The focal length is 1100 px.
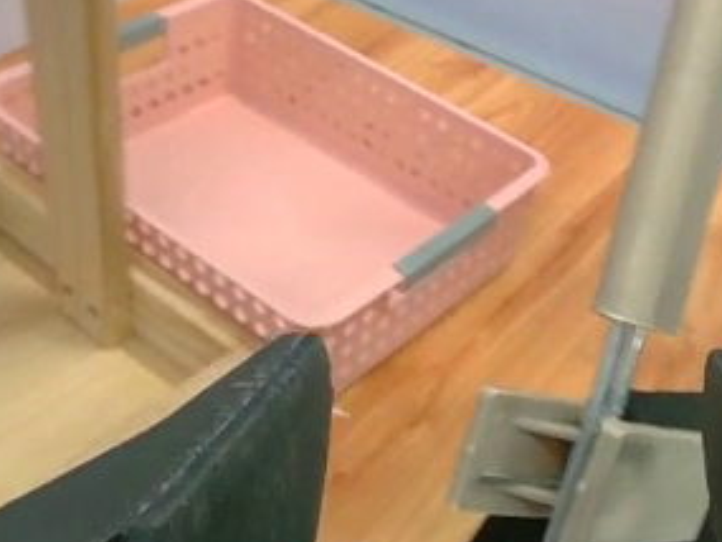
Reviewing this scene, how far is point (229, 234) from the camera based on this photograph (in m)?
0.719

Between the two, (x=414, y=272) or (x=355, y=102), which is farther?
(x=355, y=102)

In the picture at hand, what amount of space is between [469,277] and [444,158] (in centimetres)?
9.3

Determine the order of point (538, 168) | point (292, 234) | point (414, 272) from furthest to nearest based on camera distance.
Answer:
1. point (292, 234)
2. point (538, 168)
3. point (414, 272)

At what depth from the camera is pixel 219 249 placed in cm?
70.7

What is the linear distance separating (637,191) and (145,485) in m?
0.094

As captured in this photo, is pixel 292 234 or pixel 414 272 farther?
pixel 292 234

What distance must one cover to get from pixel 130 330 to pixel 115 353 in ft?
0.051

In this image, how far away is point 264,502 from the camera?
118mm

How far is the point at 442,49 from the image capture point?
0.909 m

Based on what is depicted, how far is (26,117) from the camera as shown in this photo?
713mm

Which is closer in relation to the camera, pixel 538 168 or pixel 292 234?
pixel 538 168

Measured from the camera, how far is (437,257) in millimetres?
588

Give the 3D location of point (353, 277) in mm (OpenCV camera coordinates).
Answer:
(-3, 3, 693)

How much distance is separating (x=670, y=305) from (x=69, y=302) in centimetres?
51.9

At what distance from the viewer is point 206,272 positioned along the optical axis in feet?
1.913

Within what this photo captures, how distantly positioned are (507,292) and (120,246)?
242 millimetres

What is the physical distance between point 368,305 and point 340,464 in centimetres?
9.0

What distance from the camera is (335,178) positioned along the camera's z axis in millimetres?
768

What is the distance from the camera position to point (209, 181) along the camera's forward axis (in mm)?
756

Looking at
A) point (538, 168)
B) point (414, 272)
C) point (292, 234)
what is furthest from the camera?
point (292, 234)

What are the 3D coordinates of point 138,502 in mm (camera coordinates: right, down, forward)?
(-18, 19, 92)

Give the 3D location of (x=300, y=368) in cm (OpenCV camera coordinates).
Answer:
(-0.7, 1.2, 13.7)
